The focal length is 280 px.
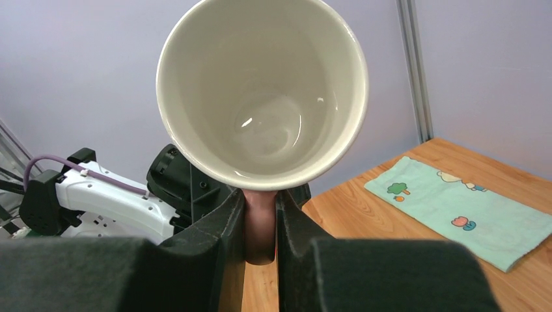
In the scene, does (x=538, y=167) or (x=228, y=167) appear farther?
(x=538, y=167)

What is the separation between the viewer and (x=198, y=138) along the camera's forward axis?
12.4 centimetres

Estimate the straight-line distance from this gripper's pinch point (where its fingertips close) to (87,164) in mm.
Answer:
379

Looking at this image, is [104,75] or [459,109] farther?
[459,109]

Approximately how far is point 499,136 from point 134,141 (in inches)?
34.61

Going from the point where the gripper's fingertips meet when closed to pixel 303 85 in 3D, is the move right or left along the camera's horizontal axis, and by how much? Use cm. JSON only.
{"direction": "right", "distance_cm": 2.1}

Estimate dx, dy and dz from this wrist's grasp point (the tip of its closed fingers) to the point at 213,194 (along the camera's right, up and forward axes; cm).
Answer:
(-4.9, -1.7, 10.4)

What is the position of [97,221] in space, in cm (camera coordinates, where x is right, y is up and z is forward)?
(-27.8, -10.7, 43.7)

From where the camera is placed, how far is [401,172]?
75.6 cm

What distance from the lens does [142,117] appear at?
0.68 metres

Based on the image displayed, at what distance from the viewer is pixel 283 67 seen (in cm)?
13.9

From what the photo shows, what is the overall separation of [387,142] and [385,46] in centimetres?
28.5

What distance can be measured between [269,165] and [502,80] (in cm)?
67.8

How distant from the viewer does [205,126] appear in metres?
0.13

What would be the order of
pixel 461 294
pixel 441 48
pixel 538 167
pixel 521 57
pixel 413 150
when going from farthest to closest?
pixel 413 150 → pixel 441 48 → pixel 538 167 → pixel 521 57 → pixel 461 294

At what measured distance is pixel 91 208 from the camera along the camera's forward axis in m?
0.40

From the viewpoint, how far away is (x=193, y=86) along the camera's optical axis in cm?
12.5

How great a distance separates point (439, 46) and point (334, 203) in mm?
486

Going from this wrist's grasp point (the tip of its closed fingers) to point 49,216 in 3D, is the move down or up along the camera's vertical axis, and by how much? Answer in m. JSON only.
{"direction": "down", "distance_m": 0.070}

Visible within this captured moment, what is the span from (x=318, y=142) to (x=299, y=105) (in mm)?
25

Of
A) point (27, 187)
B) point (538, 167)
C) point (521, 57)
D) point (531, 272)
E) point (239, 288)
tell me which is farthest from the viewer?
point (538, 167)

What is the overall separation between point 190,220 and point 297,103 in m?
0.28

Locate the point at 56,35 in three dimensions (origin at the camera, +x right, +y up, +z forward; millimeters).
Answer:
(-456, 251, 583)

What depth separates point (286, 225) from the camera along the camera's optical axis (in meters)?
0.09

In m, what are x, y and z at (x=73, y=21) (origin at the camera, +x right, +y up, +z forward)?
(-0.419, 0.279, 0.582)

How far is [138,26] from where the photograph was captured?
0.61 meters
